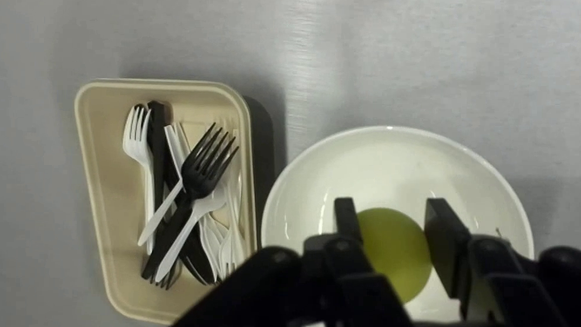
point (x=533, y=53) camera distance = 287 mm.
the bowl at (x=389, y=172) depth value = 327 mm.
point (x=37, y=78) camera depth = 415 mm.
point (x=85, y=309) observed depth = 492 mm.
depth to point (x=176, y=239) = 393 mm.
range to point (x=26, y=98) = 426 mm.
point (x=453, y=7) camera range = 294 mm.
